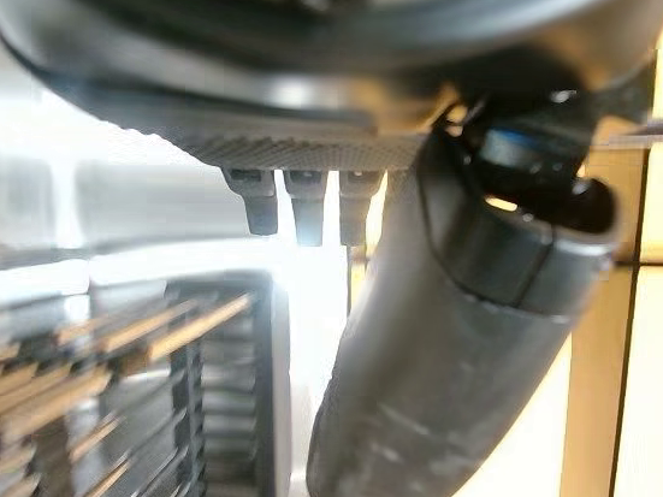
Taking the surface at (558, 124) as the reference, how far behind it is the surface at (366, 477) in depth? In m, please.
~0.022 m
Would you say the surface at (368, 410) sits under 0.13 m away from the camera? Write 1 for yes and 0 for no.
1
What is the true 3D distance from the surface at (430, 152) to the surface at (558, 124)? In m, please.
~0.018 m
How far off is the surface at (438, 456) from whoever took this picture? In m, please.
~0.066 m
